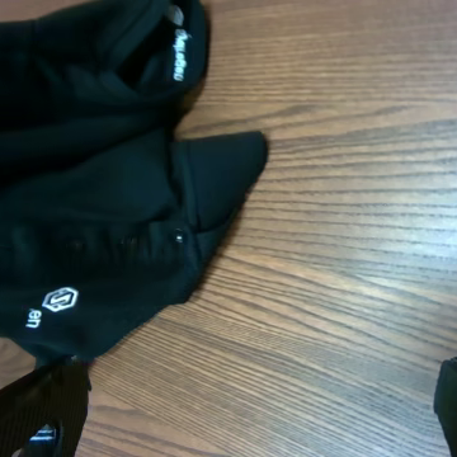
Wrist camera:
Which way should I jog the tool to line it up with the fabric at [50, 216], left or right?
For the fabric at [50, 216], it's left.
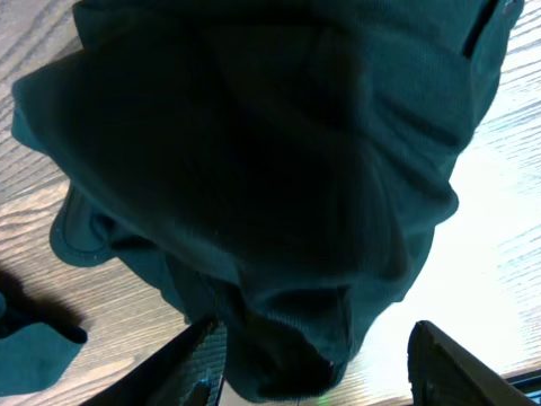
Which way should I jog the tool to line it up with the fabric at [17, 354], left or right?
For the fabric at [17, 354], it's left.
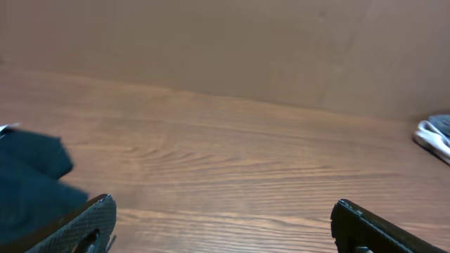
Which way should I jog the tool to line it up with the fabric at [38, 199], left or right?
For the fabric at [38, 199], it's left.
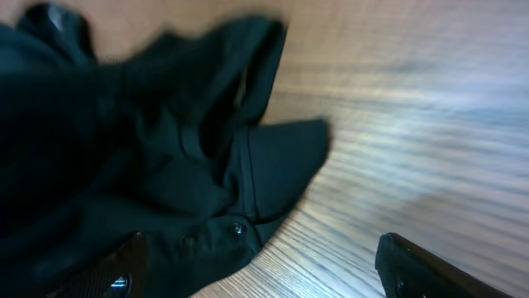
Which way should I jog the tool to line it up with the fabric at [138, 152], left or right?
For the fabric at [138, 152], it's left.
